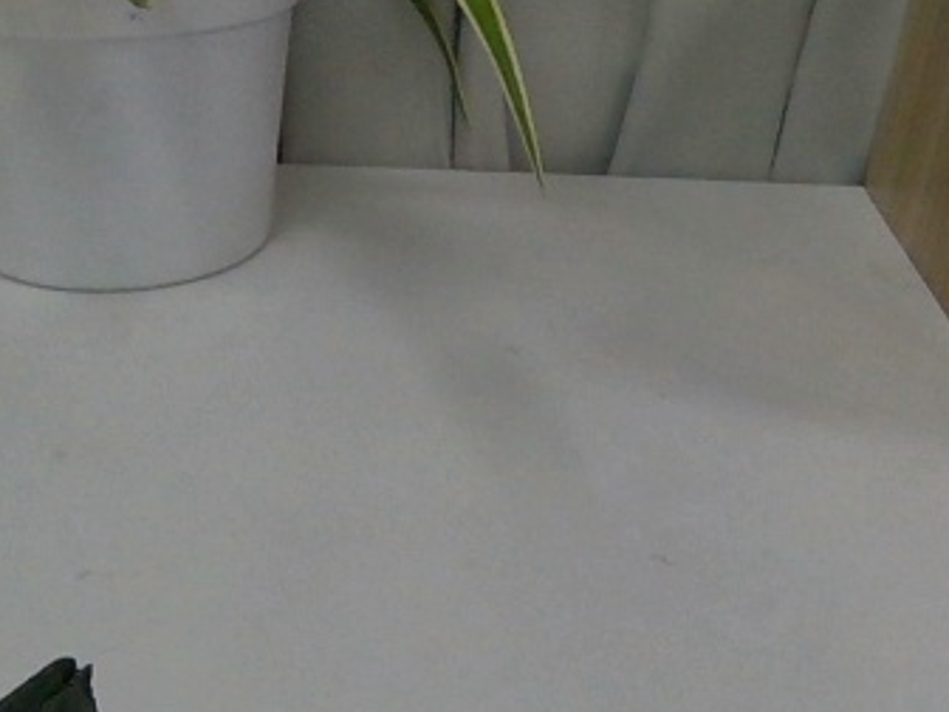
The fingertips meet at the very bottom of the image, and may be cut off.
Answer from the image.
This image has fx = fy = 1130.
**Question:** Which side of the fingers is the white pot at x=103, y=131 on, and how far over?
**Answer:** left by 5.7 inches

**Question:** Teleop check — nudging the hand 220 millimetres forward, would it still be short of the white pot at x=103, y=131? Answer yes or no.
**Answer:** yes

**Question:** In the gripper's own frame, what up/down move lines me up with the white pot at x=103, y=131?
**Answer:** down by 1.3 inches

